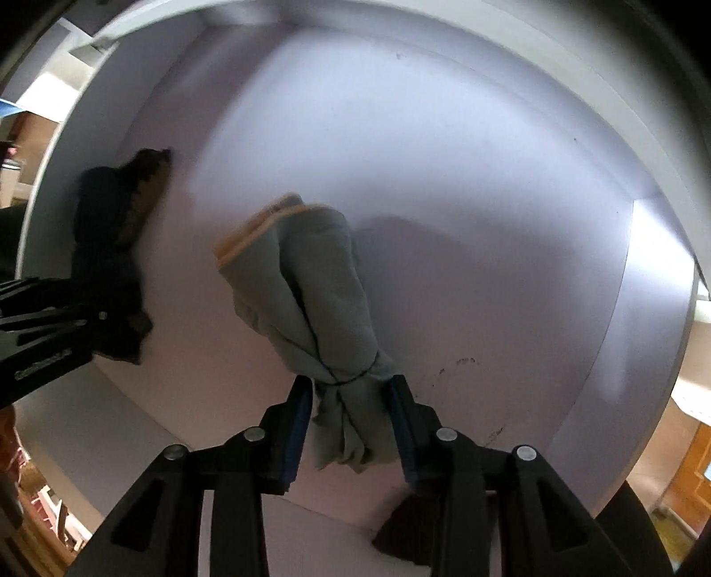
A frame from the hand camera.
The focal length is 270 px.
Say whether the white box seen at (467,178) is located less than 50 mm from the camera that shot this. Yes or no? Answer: No.
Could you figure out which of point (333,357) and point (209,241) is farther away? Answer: Point (209,241).
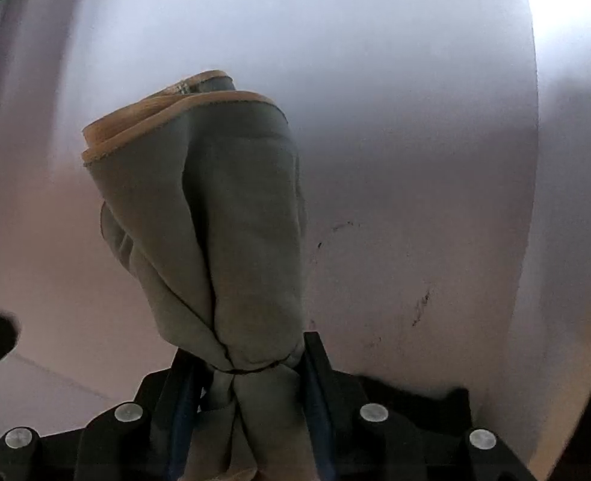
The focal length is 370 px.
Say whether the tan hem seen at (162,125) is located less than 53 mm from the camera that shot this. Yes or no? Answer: No.
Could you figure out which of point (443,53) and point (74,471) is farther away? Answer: Point (443,53).
